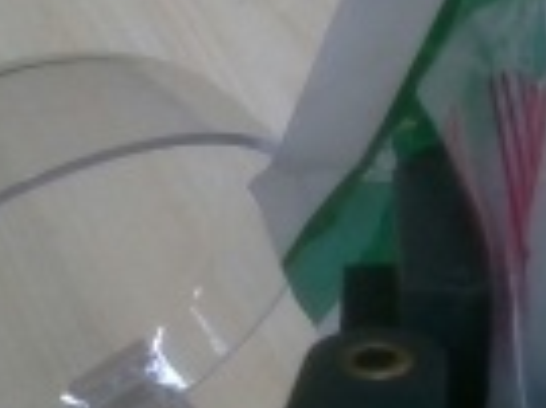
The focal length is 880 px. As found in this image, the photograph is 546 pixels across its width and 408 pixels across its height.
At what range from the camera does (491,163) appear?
0.088 meters

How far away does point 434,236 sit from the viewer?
87 mm

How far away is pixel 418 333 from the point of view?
0.262ft

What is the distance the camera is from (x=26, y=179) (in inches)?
3.82

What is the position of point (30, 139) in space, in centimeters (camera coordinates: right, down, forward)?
(-2.6, -0.7, 10.0)

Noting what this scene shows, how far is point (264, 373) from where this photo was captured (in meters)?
0.270

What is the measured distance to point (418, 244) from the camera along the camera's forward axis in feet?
0.283

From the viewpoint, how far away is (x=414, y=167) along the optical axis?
10.5 centimetres

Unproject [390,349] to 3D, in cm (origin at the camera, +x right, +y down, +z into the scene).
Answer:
(1.0, 1.2, 7.3)

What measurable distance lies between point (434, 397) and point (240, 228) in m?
0.220

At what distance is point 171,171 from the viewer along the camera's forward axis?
291 mm

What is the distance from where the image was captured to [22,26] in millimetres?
307

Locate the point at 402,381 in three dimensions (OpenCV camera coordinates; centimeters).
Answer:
(1.0, 1.4, 6.9)
